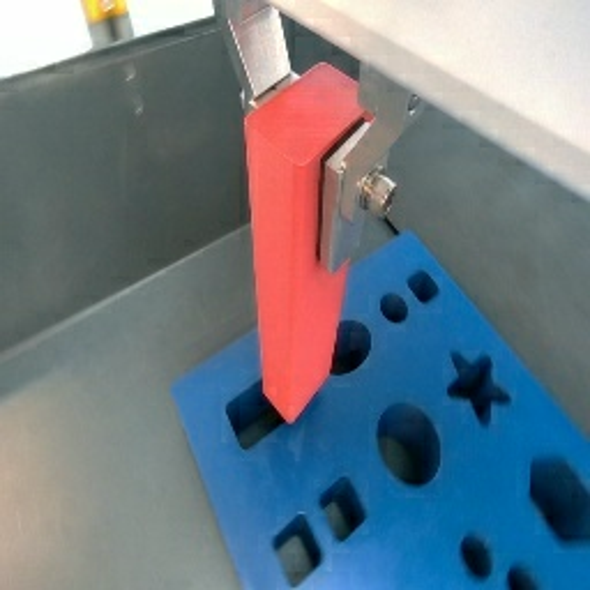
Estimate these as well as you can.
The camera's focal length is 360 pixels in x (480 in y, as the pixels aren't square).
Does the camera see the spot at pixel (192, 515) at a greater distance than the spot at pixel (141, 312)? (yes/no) no
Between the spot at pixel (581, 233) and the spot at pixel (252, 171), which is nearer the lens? The spot at pixel (252, 171) is closest.
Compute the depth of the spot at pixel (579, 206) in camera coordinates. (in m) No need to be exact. Somewhere near 0.29 meters.
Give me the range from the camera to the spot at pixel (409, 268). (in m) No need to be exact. It's about 0.31 meters away.
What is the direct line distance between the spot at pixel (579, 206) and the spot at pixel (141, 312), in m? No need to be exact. Somewhere around 0.38 meters.
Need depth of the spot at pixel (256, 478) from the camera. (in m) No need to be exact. Depth: 0.22 meters.
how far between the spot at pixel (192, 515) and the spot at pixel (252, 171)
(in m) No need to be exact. I get 0.21 meters.
